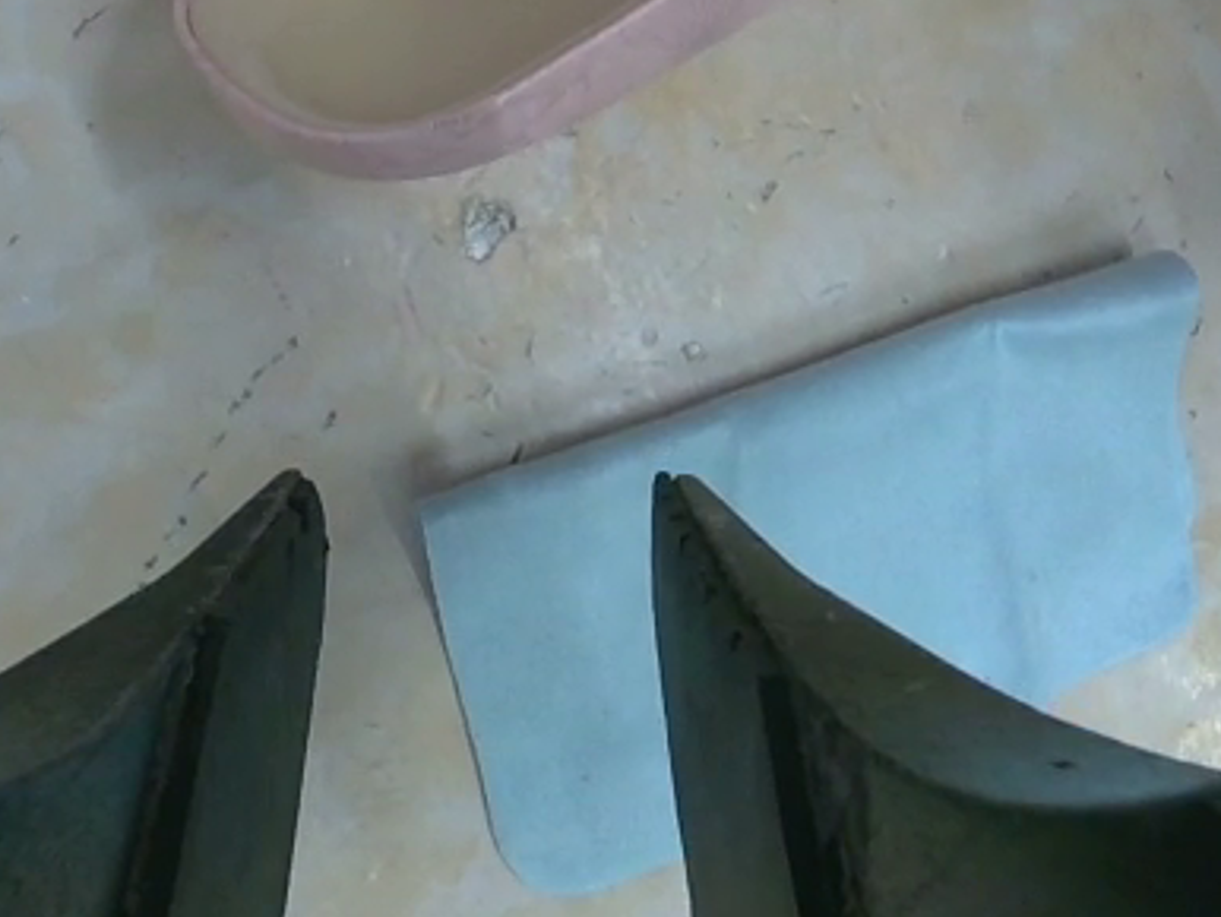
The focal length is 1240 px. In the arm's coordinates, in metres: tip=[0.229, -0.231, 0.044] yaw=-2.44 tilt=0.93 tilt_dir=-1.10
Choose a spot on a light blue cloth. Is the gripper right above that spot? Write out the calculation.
Light blue cloth: pixel (975, 472)
Going straight down, the gripper lands at: (425, 487)
Error right in the image ≈ 0.096 m
Error up in the image ≈ 0.000 m
Image right, in the arm's axes = (cos(yaw), sin(yaw)) = (cos(-2.44), sin(-2.44)) = (-0.764, -0.645)
Image up, in the arm's axes = (-sin(yaw), cos(yaw)) = (0.645, -0.764)
Move = error right × image right + error up × image up = 0.096 × (-0.764, -0.645) + 0.000 × (0.645, -0.764) = (-0.073, -0.062) m
Goal = tip + move = (0.229, -0.231) + (-0.073, -0.062) = (0.156, -0.293) m
Distance to move = √((-0.073)² + (-0.062)²) = 0.096 m
Lined up (within 0.02 m)? 0.096 ≥ 0.02, so no
